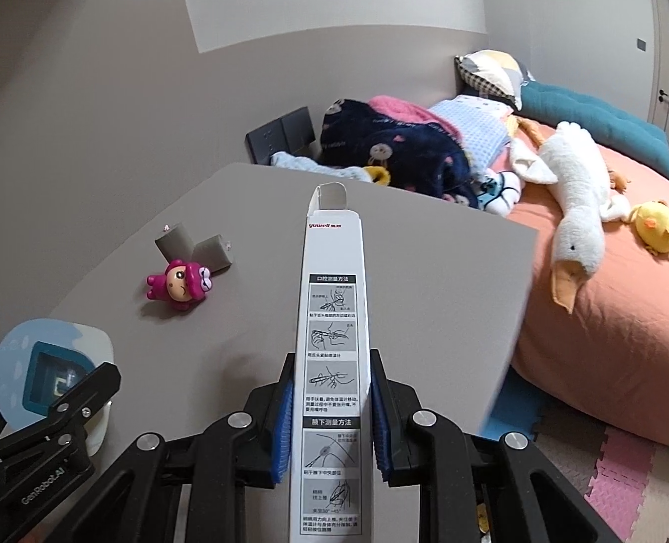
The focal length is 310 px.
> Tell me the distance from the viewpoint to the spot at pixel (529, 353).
Depth: 68.4 cm.
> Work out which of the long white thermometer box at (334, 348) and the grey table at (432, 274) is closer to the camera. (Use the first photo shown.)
I'd say the long white thermometer box.
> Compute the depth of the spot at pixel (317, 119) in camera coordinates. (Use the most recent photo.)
About 64.4 cm from the camera.
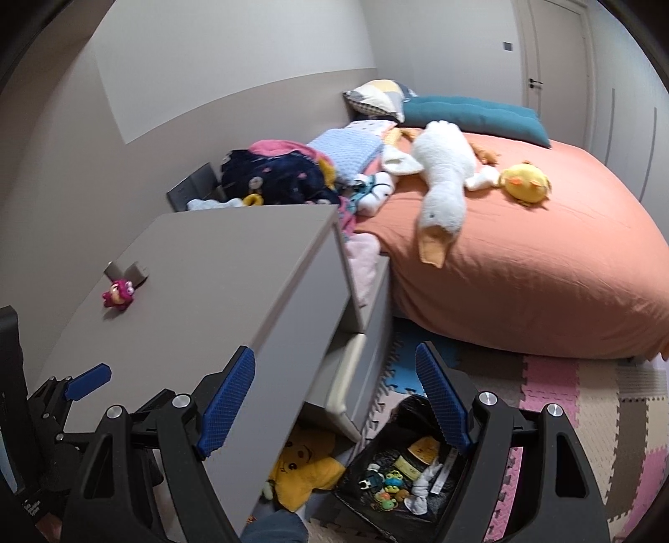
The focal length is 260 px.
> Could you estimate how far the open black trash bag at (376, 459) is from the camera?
The depth is 67.0 cm.
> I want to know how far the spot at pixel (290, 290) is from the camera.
It's roughly 26.9 cm from the lens.
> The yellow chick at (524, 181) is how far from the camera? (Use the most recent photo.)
Its depth is about 68.4 cm.
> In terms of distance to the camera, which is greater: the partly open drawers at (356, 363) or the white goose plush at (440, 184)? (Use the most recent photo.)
The white goose plush is more distant.
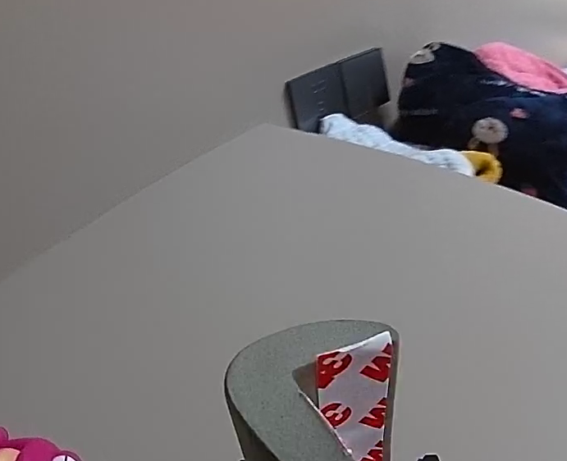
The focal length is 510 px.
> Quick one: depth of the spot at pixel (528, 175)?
That's 51.0 cm.
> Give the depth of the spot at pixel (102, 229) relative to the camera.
That's 47.9 cm.
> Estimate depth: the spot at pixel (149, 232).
Depth: 44.9 cm.
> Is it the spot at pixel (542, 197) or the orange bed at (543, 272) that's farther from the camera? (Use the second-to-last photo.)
My answer is the spot at pixel (542, 197).
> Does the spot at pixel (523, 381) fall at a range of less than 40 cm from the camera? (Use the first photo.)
nope
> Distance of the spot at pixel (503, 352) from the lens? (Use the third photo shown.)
25.1 cm from the camera.
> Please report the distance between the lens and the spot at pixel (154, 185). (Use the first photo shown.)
Its depth is about 40.4 cm.
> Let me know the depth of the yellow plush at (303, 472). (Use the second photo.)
Somewhere near 62.6 cm.
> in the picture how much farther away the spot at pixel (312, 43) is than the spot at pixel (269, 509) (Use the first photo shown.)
Something like 39.9 cm.
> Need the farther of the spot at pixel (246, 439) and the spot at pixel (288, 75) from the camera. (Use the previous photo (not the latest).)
The more distant is the spot at pixel (288, 75).
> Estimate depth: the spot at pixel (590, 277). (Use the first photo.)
It's roughly 49.9 cm from the lens.
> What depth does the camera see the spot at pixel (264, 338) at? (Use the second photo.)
Estimated at 23.6 cm.
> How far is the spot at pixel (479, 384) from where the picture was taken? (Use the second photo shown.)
The spot at pixel (479, 384) sits about 77.9 cm away.
